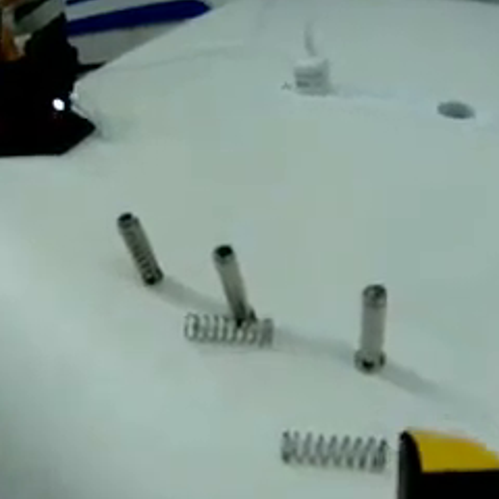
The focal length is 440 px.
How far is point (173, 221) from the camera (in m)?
0.365
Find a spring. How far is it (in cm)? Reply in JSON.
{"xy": [198, 327], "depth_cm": 27.0}
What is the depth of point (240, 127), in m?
0.465
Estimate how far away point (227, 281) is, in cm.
24.0
